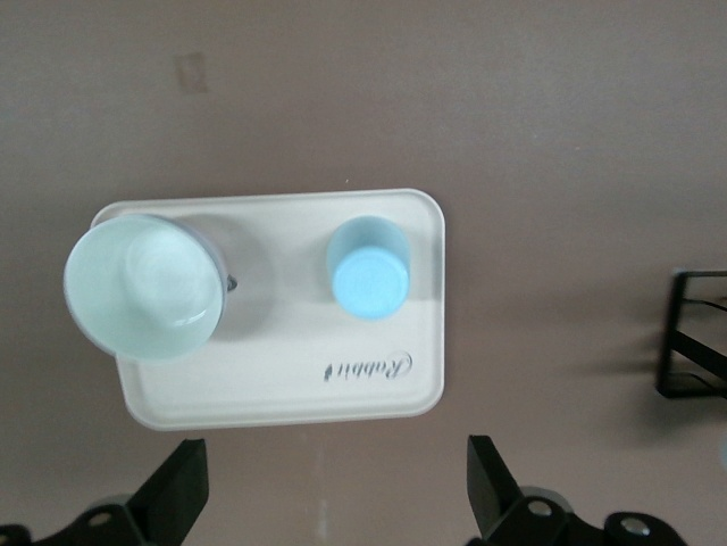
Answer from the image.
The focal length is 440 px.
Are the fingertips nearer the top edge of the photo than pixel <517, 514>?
Yes.

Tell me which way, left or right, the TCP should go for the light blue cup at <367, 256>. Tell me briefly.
The answer is right.

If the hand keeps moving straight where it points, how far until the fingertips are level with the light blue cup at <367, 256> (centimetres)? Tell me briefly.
Roughly 15.2 cm.

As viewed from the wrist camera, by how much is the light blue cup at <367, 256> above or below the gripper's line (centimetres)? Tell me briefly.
That's 6.4 cm up, gripper frame.

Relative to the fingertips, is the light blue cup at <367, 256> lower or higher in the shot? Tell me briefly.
In the shot, the light blue cup at <367, 256> appears higher than the fingertips.

